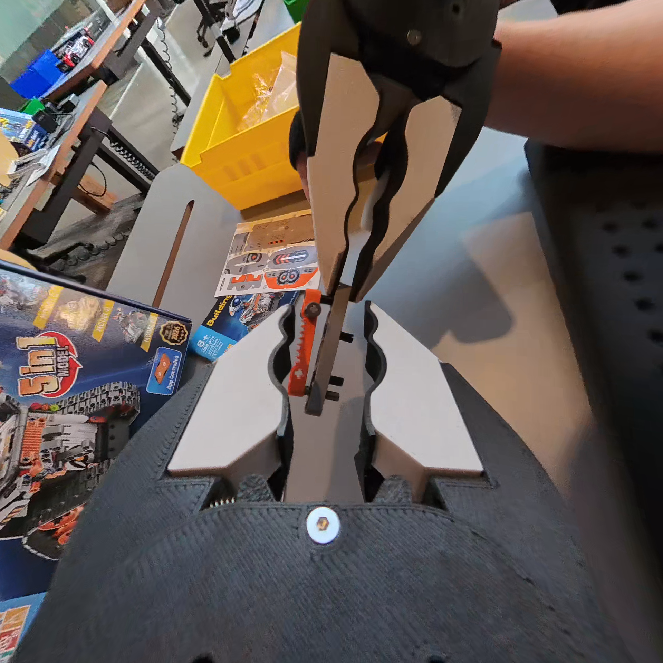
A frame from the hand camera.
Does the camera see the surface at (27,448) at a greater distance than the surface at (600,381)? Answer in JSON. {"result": true}
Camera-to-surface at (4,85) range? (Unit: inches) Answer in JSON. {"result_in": 118.1}
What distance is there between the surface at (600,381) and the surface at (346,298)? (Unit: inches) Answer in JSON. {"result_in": 7.1}
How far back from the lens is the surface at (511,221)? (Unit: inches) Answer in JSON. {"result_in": 10.4}
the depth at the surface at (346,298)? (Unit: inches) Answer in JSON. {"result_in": 5.7}
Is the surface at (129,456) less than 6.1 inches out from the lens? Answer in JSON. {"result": true}
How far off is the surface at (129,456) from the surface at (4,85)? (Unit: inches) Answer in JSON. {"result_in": 208.0}
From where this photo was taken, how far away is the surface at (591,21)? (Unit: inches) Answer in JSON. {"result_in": 7.1}
